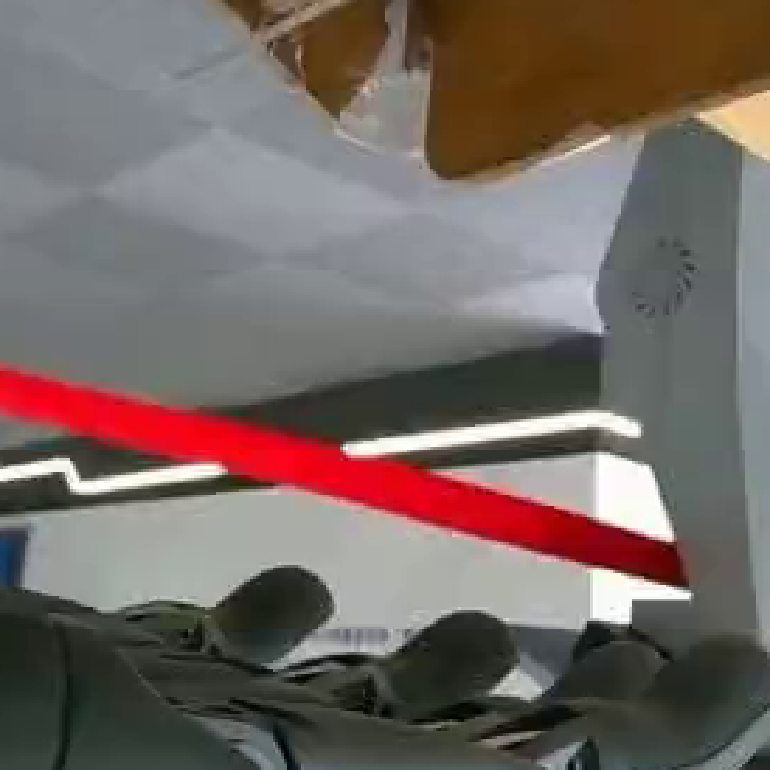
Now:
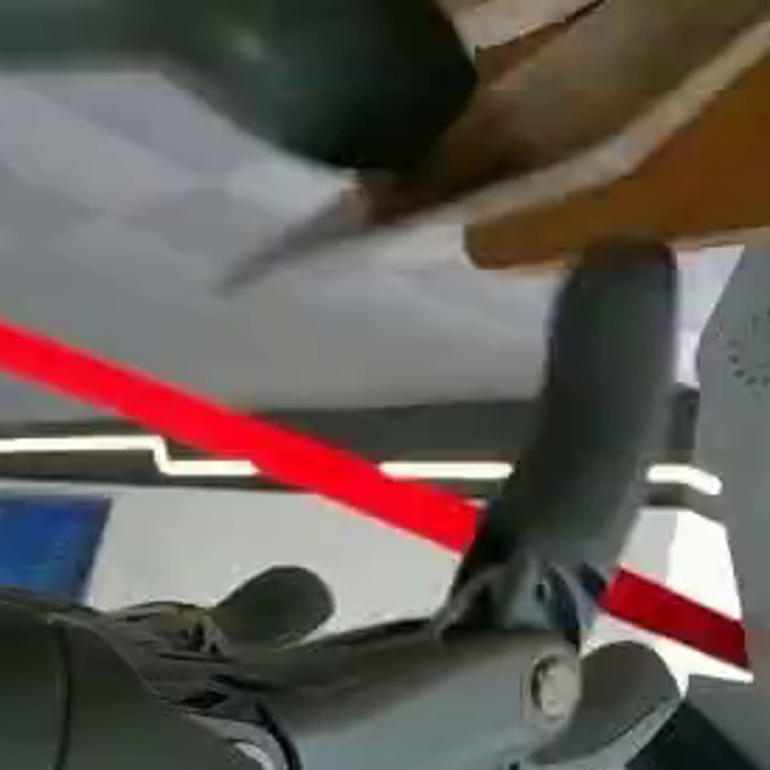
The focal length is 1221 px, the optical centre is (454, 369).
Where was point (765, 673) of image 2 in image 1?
[703, 587]
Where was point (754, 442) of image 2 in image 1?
[663, 372]
